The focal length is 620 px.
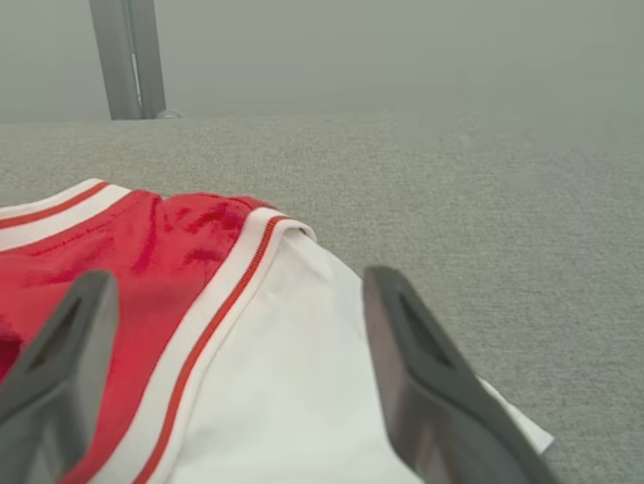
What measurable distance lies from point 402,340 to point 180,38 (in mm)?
691

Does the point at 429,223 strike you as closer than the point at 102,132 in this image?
Yes

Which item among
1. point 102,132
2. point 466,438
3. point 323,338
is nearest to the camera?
point 466,438

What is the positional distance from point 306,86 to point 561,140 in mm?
395

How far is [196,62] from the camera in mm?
730

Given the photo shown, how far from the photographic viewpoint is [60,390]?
7.8cm

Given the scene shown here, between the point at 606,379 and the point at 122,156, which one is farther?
the point at 122,156

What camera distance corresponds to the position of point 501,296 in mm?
288

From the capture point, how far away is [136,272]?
221 mm

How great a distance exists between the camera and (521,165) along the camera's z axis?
0.393m

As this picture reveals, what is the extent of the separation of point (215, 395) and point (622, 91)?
76.8cm

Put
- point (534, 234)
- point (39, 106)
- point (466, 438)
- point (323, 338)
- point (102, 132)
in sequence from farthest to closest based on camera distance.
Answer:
point (39, 106) > point (102, 132) > point (534, 234) > point (323, 338) > point (466, 438)

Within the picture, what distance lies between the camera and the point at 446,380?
8.9 cm

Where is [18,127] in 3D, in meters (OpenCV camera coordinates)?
(-0.219, -0.083, 0.419)

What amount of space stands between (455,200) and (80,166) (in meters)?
0.222

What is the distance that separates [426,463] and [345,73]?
71.1 centimetres

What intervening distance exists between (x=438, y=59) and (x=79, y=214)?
614mm

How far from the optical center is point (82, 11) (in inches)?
26.51

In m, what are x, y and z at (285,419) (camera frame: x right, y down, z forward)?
(-0.012, 0.058, 0.203)

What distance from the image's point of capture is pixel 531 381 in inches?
9.78

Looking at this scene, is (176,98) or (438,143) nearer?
(438,143)

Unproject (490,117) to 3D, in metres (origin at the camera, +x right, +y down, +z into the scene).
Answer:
(0.114, -0.086, 0.450)

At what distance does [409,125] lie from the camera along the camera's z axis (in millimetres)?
432
